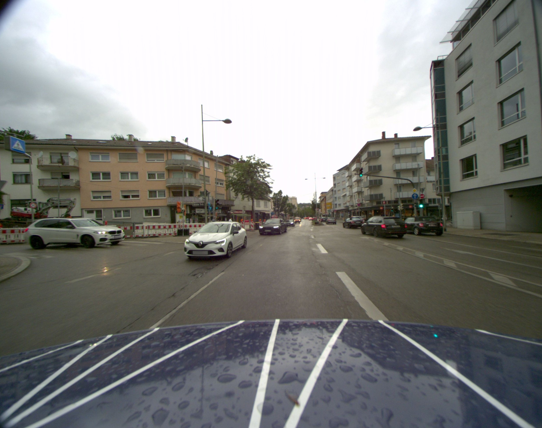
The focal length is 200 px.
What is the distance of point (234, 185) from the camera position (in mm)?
35246

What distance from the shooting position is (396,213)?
39193mm

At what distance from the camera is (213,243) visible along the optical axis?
752 cm

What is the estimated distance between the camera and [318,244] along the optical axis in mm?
11337

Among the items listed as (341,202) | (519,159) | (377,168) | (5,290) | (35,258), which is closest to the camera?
(5,290)

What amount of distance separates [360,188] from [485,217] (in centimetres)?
3226

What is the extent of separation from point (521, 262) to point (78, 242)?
19.7 m

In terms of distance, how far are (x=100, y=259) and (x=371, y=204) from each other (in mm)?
43422

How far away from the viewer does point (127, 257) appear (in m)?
9.21

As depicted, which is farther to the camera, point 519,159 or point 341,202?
point 341,202

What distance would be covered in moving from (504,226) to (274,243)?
16.8 meters

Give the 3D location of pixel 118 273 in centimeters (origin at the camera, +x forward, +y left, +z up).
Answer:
(653, 482, -191)

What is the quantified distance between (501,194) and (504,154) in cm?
283

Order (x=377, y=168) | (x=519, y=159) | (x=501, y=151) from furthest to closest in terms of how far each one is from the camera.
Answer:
1. (x=377, y=168)
2. (x=501, y=151)
3. (x=519, y=159)

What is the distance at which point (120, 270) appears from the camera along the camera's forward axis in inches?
276

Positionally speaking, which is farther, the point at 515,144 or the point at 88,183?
the point at 88,183

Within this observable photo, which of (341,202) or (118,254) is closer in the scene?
(118,254)

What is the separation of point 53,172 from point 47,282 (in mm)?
33999

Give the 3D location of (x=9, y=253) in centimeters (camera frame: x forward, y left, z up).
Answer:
(1122, 1394, -212)

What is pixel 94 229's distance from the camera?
39.3 feet

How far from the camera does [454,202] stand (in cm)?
1857

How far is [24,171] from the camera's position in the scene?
28.6m

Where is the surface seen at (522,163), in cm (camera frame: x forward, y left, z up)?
(1258, -1645, 326)
